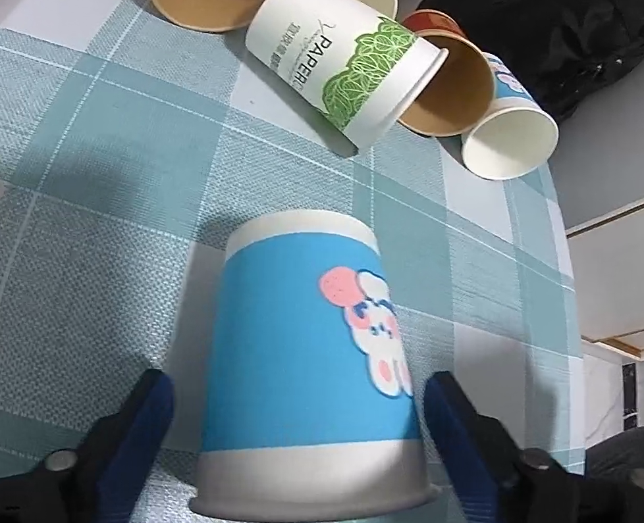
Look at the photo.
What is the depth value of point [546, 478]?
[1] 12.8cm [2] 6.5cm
[2] 6.5cm

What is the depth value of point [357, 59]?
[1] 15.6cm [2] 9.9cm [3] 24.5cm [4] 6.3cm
[1] 15.6cm

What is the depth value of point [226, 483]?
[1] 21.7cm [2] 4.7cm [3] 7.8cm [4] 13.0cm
[3] 7.8cm

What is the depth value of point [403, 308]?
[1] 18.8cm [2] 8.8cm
[1] 18.8cm

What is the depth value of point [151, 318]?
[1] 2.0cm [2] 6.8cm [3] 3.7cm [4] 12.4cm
[4] 12.4cm

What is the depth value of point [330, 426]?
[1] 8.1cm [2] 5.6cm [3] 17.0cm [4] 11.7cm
[1] 8.1cm

